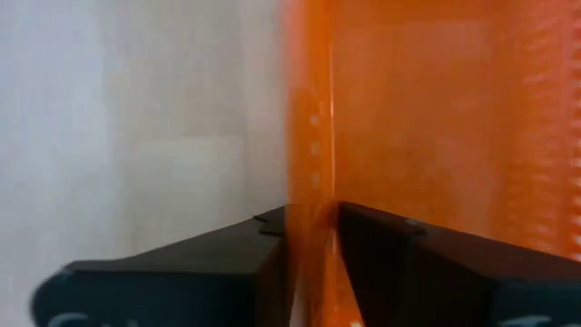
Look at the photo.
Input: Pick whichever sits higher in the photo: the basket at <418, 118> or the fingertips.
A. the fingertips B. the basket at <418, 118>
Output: B
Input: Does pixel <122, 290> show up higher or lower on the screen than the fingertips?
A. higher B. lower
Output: B
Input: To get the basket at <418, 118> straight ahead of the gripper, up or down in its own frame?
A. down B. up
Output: B
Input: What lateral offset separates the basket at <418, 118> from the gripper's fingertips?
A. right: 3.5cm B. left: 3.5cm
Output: A
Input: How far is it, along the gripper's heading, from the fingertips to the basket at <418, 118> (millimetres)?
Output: 9mm
